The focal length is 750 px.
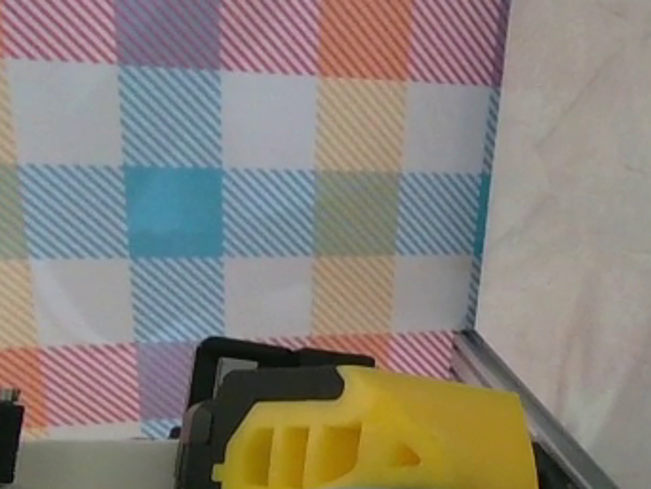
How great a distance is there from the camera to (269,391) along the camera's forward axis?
139 mm

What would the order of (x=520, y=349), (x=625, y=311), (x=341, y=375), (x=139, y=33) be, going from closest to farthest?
(x=341, y=375) < (x=625, y=311) < (x=520, y=349) < (x=139, y=33)

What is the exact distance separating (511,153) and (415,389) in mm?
583

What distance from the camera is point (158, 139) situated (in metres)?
0.717

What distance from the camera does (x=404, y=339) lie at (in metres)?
0.811

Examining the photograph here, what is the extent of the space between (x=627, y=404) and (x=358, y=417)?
0.418 metres

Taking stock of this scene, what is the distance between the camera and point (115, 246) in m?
0.735

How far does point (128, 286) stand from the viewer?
2.450 ft

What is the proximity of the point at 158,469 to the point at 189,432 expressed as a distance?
0.025 meters

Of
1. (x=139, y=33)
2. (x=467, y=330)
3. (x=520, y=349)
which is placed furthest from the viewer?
(x=467, y=330)

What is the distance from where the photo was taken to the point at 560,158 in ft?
1.900

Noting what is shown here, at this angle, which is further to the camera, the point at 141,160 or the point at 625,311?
the point at 141,160

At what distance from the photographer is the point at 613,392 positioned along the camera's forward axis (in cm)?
49.5

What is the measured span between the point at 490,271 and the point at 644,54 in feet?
0.970

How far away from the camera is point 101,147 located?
711mm

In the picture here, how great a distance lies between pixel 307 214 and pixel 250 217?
0.056m

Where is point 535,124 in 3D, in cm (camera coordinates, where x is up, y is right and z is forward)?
(10.0, 17.6, 62.3)

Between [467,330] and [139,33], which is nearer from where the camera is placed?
[139,33]

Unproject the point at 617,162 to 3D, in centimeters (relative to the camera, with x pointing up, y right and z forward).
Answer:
(5.6, 19.8, 49.7)

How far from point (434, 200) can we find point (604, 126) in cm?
27.5

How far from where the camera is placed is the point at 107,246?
0.735 meters

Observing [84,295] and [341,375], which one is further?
[84,295]

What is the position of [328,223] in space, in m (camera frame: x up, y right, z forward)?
(0.020, 0.004, 0.763)
